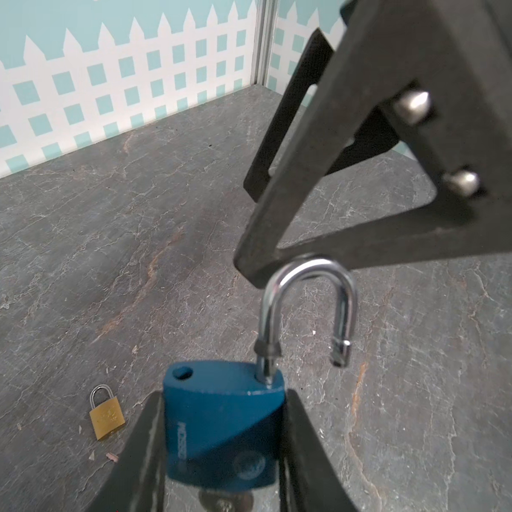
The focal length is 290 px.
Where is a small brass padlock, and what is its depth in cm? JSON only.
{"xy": [107, 413], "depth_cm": 25.4}
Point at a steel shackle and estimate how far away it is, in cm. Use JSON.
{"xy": [306, 267], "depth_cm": 8.8}
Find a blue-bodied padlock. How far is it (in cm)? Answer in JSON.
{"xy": [223, 397], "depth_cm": 8.4}
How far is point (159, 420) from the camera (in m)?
0.078
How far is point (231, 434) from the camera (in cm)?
8.5
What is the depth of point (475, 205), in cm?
6.5
